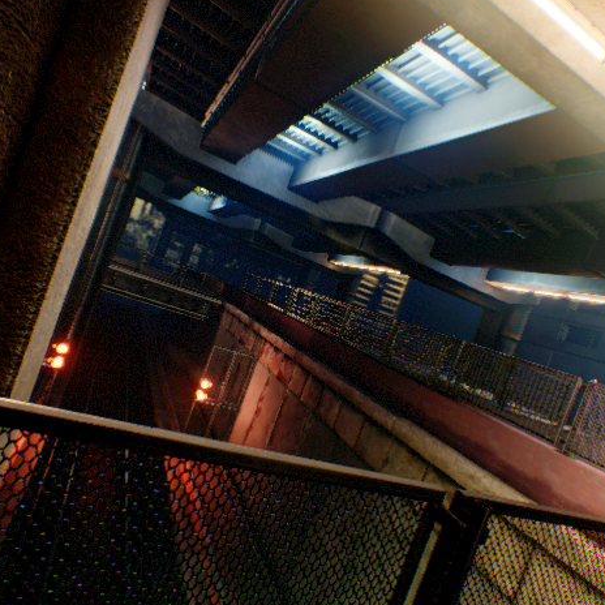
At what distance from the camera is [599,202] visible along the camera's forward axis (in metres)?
16.7

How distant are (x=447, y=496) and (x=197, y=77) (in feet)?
59.7

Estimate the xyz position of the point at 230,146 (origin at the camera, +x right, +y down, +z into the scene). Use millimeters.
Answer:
(-3619, -7664, 20353)

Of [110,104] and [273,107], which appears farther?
[273,107]

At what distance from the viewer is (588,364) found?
38679 millimetres

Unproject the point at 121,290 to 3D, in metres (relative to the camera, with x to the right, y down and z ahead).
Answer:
(-11.58, -0.78, 26.05)

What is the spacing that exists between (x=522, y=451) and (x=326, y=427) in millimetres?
5981

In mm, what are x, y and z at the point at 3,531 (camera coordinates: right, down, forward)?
(-7576, 5778, 10183)

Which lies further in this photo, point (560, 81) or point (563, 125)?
point (563, 125)

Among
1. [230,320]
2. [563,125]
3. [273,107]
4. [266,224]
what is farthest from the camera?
[266,224]

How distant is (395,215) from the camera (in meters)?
27.6

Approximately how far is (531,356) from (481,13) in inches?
1714

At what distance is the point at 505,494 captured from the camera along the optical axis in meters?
6.95

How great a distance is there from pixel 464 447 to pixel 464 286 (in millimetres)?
25108

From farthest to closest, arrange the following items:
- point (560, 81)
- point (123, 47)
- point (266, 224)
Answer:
point (266, 224)
point (560, 81)
point (123, 47)

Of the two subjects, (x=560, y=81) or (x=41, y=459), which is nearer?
(x=560, y=81)

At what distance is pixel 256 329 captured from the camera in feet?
64.2

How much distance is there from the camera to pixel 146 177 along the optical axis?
4506 cm

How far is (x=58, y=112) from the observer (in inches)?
99.5

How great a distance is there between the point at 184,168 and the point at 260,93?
11.3 meters

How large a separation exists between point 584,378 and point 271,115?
37799mm

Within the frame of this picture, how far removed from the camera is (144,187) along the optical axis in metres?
45.1

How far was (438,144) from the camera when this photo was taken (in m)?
12.8
